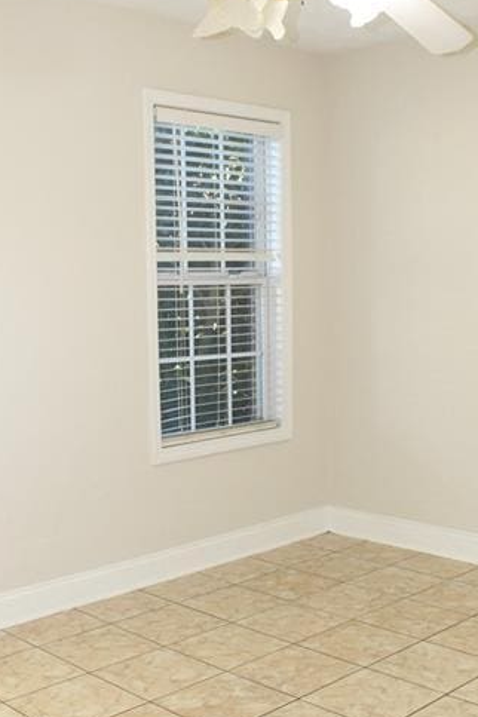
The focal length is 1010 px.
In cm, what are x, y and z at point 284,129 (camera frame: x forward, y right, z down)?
(494, 22, -110)

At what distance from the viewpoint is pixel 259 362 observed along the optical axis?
501 cm

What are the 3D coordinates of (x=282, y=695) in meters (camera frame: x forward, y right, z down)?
(3.22, 0.14, 1.09)

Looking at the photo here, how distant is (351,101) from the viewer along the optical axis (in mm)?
5031

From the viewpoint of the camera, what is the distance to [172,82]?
4424 millimetres

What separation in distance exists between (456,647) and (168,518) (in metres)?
1.47

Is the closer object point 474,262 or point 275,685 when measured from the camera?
point 275,685

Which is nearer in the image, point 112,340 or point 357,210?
point 112,340

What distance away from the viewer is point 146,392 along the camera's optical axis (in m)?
4.39

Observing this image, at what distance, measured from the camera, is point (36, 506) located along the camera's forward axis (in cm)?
402

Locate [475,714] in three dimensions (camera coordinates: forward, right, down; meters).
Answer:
(3.04, 0.73, 1.09)

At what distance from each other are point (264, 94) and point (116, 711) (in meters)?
2.94

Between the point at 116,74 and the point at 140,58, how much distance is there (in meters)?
0.15

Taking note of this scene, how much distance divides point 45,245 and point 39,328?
325 millimetres

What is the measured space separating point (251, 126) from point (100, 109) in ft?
2.88

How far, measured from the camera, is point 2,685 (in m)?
3.37

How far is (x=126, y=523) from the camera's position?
171 inches

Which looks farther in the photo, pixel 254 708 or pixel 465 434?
pixel 465 434

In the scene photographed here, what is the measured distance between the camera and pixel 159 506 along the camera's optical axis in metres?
4.47

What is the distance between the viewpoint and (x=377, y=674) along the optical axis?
3.37 meters

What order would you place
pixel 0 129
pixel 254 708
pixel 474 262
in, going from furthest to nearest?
pixel 474 262, pixel 0 129, pixel 254 708

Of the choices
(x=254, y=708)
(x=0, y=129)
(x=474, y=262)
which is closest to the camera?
(x=254, y=708)

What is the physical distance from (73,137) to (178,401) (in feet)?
4.08
